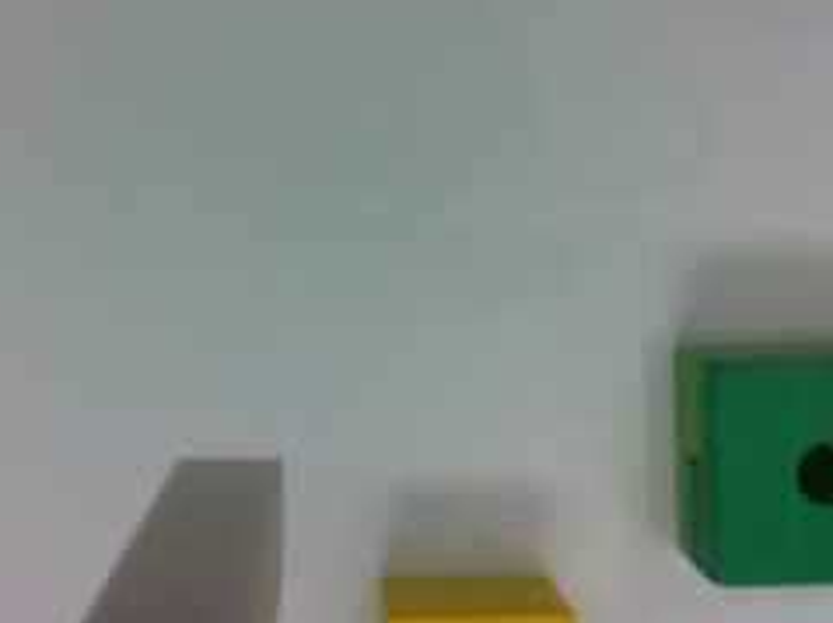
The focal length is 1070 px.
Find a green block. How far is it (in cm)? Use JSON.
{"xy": [785, 460], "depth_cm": 26.5}
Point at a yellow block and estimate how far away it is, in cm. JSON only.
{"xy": [477, 600], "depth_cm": 27.7}
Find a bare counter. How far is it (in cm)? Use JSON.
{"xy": [299, 145], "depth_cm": 29.2}
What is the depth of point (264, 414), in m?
0.29
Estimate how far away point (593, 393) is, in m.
0.29
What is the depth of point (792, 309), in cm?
29.4
